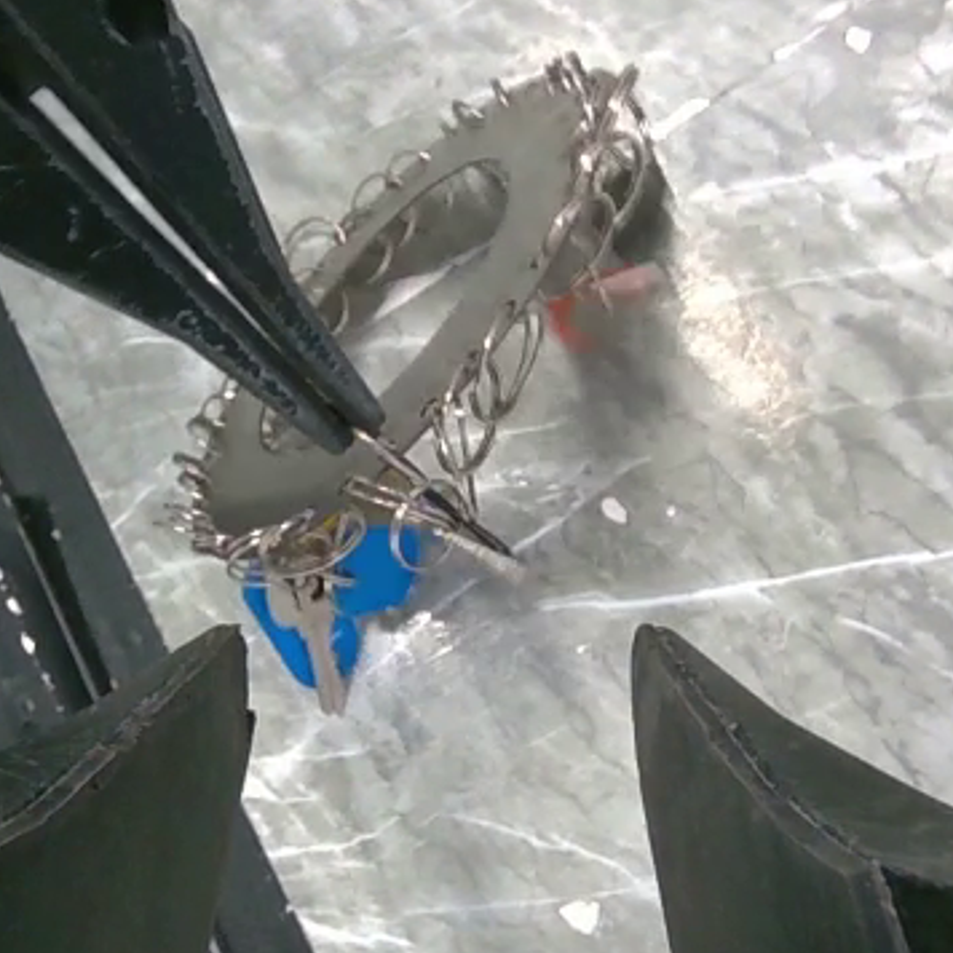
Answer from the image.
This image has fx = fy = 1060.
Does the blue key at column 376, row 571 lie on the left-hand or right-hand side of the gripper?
Left, judging by the image.

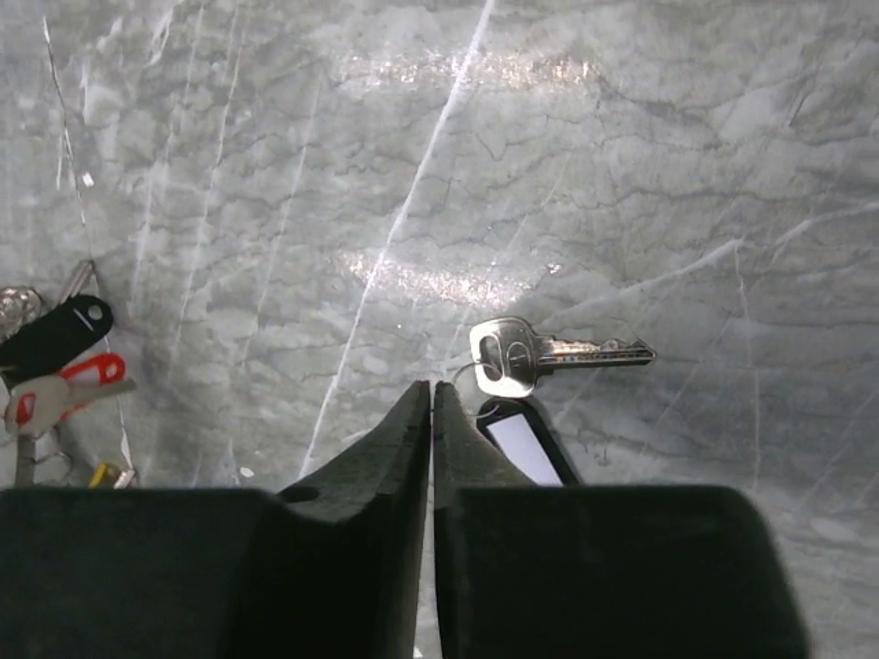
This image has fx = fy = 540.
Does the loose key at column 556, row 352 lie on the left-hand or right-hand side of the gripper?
Right, judging by the image.

